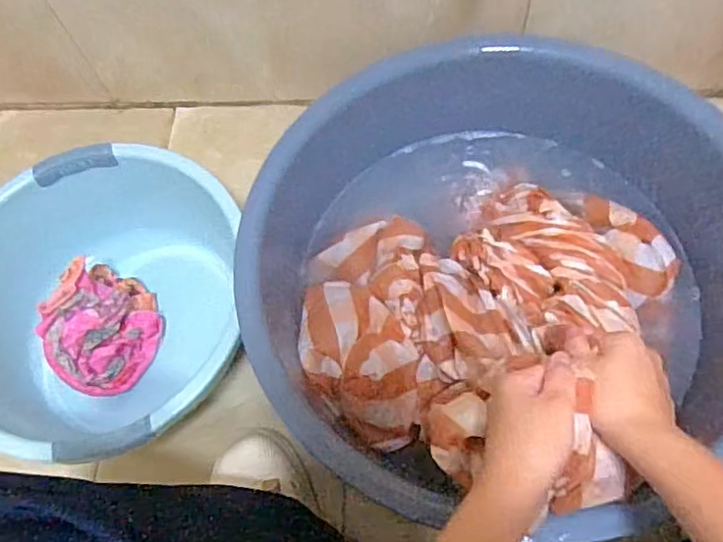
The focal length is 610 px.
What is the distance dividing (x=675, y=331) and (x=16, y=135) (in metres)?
0.941

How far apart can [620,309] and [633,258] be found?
0.068 meters

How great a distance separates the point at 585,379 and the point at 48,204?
2.058 ft

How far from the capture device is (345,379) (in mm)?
621

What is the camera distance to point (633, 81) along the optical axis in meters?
0.649

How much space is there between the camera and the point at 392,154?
768 mm

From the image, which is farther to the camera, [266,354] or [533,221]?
[533,221]

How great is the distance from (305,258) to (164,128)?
39.7 cm

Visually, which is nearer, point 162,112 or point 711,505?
point 711,505

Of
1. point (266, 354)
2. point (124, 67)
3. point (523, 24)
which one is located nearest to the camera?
point (266, 354)

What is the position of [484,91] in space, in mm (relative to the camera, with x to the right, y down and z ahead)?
(145, -212, 731)

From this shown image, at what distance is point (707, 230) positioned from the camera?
0.624 meters

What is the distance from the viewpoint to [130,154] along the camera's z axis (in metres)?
0.711

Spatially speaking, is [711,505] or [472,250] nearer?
[711,505]

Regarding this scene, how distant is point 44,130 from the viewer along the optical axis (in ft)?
3.022

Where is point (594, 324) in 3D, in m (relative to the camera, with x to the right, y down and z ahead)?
(0.225, 0.052, 0.607)

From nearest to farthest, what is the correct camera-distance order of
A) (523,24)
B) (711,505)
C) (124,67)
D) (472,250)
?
(711,505) → (472,250) → (523,24) → (124,67)

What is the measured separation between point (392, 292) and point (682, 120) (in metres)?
0.335

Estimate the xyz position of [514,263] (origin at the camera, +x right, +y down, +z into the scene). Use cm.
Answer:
(15.7, -0.8, 64.1)

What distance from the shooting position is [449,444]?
1.610 feet

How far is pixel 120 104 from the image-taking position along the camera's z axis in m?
0.921

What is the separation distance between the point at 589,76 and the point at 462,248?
9.03 inches

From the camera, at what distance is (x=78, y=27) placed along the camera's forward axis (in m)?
0.807
